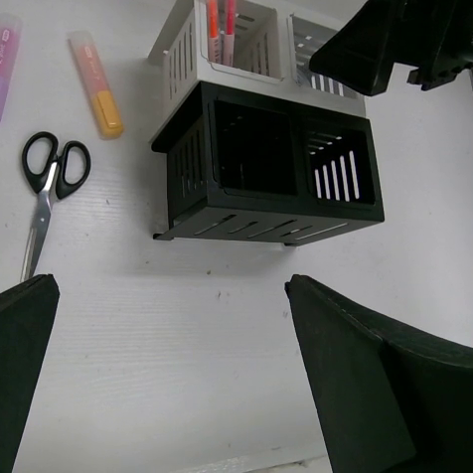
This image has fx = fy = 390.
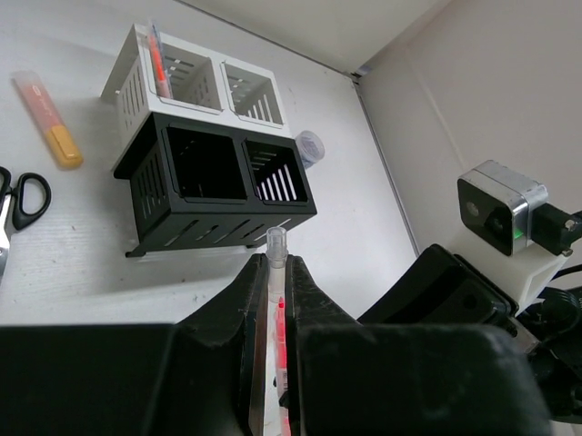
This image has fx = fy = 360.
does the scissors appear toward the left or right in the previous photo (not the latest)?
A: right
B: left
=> B
